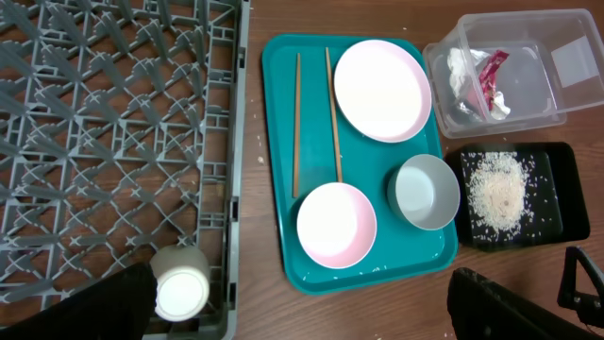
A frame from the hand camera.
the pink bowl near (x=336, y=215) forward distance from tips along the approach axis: 12.4 in
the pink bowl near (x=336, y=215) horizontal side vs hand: right
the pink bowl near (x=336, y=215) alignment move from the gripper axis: 2.0 in to the right; 7.5 in down
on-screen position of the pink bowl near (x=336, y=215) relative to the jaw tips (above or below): above
